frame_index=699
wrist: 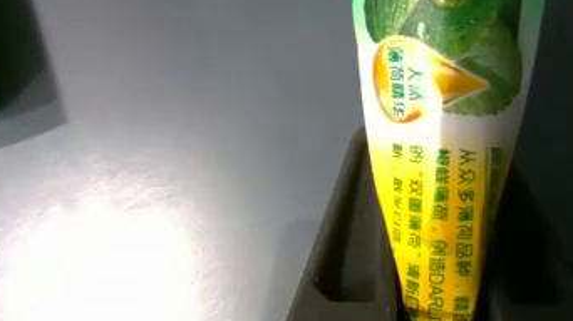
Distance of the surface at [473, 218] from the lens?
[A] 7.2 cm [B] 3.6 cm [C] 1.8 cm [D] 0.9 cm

[A] 7.2 cm

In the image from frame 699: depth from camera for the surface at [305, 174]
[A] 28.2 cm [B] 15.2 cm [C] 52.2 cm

[B] 15.2 cm

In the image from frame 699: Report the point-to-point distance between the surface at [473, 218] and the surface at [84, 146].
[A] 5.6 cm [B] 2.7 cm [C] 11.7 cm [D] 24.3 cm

[C] 11.7 cm

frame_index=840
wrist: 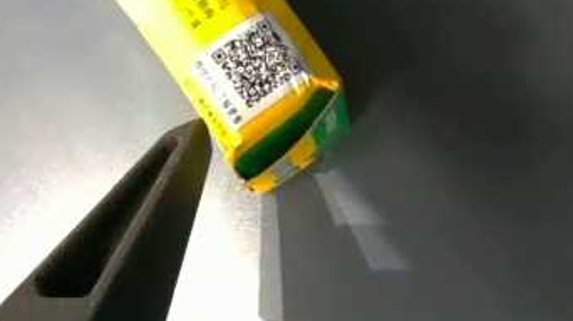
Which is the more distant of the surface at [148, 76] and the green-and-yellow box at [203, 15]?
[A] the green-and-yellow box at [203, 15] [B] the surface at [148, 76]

[B] the surface at [148, 76]

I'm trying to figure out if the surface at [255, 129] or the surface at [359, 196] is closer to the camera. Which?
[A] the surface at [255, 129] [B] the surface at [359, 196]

[A] the surface at [255, 129]

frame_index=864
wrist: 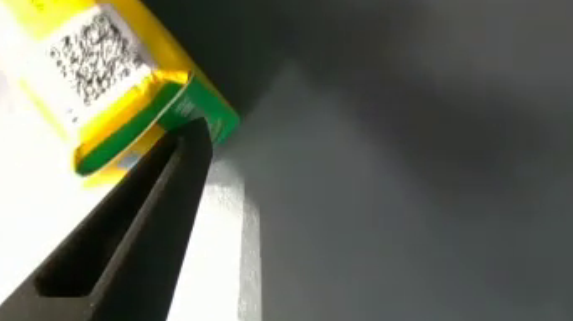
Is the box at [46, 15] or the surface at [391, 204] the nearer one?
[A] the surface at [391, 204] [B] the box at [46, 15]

[B] the box at [46, 15]

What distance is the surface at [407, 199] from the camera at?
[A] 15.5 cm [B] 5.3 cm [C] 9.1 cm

[A] 15.5 cm

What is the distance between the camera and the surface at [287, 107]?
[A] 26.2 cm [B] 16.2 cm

[B] 16.2 cm

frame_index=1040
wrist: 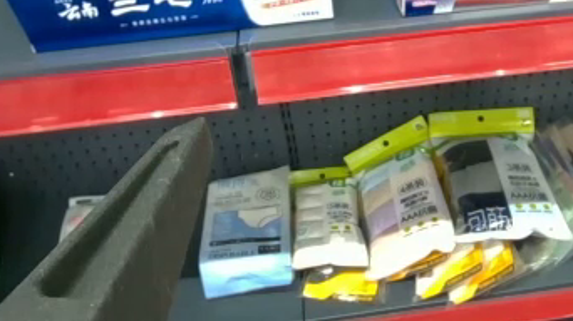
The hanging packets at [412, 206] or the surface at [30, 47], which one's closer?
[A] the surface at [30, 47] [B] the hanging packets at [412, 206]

[A] the surface at [30, 47]

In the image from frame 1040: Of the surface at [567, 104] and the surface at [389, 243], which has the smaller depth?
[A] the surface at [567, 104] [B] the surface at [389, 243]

[B] the surface at [389, 243]

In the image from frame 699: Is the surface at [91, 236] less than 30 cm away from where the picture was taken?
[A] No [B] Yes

[B] Yes

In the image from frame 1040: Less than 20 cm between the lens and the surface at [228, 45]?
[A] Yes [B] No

[B] No

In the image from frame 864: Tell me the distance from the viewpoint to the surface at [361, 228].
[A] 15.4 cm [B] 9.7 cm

[A] 15.4 cm

